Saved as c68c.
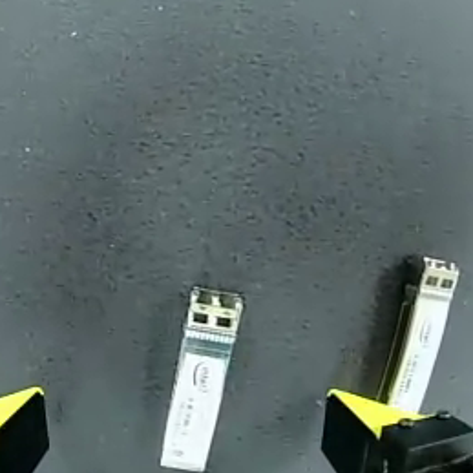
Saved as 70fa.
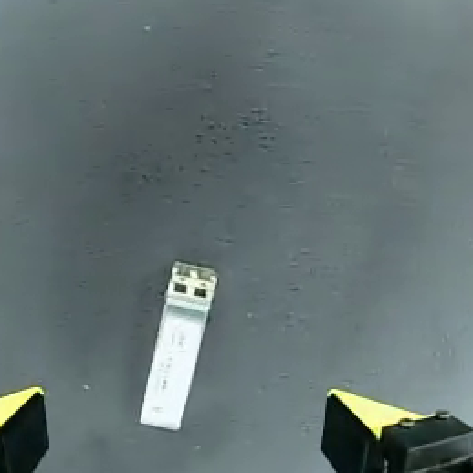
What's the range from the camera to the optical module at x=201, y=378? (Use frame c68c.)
Close to 104 mm.
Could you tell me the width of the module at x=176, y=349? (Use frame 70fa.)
14 mm wide.
